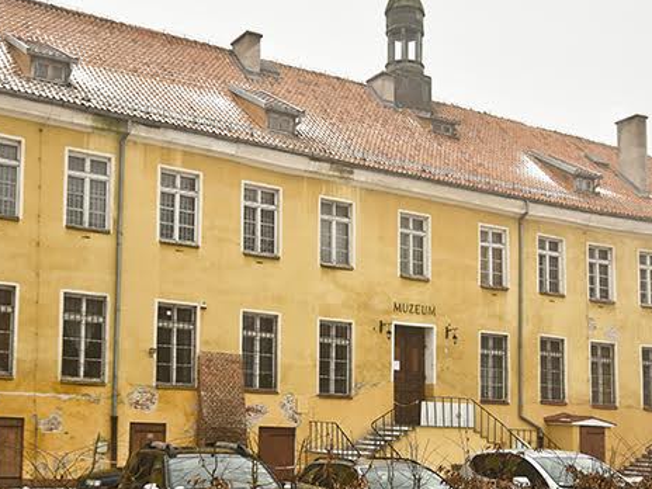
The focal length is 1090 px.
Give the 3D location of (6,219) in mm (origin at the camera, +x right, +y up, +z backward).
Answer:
(-6672, 509, -22819)

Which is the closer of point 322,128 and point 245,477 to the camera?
point 245,477

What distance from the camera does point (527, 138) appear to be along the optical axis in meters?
35.9

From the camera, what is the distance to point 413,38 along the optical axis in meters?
35.4

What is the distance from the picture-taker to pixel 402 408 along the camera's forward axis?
91.3 feet

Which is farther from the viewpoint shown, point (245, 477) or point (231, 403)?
point (231, 403)

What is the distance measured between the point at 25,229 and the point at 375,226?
916cm

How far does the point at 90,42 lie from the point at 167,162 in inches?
195

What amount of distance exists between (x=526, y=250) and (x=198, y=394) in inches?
436

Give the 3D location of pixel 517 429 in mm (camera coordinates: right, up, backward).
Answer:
(5208, -5016, -29279)

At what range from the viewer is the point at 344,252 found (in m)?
27.8

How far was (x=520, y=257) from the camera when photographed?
1202 inches

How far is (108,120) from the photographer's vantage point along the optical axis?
2425 cm

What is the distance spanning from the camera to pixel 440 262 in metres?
29.1

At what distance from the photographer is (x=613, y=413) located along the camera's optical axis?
103 feet

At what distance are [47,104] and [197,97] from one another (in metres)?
4.91

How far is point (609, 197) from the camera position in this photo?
33.5m

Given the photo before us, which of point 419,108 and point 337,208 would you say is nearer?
point 337,208

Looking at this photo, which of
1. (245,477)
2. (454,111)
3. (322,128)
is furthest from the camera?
(454,111)

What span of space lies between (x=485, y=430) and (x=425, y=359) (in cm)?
245

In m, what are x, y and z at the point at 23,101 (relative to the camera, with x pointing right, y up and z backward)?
(-6.39, 3.00, -23.16)

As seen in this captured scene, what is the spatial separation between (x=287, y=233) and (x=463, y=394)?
21.4 ft

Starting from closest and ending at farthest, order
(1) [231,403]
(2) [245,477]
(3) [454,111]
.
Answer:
1. (2) [245,477]
2. (1) [231,403]
3. (3) [454,111]
